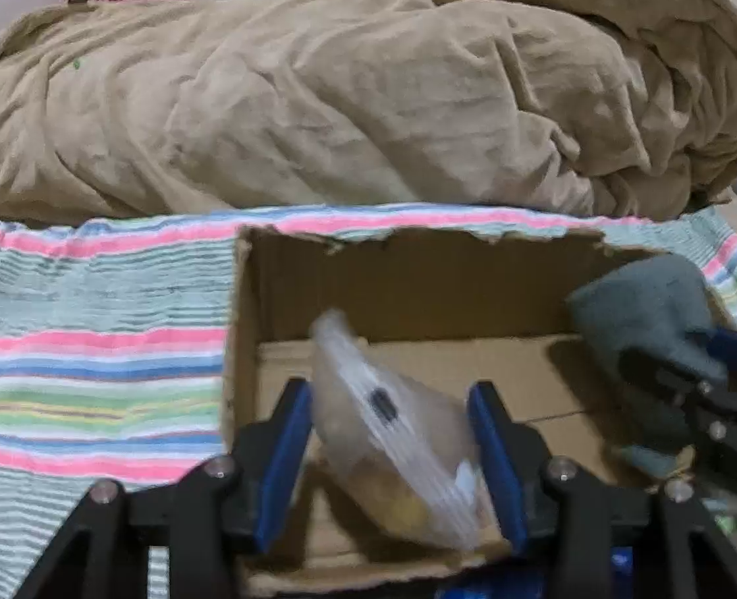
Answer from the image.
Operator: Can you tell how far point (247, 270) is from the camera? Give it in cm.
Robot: Depth: 16.4 cm.
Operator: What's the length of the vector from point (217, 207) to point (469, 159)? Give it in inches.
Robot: Somewhere around 8.0 in.
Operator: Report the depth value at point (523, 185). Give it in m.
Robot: Roughly 0.308 m.
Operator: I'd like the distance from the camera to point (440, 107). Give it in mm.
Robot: It's about 285 mm away.
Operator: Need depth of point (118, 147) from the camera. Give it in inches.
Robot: It's roughly 11.0 in from the lens.
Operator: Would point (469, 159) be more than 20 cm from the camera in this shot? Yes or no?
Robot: yes
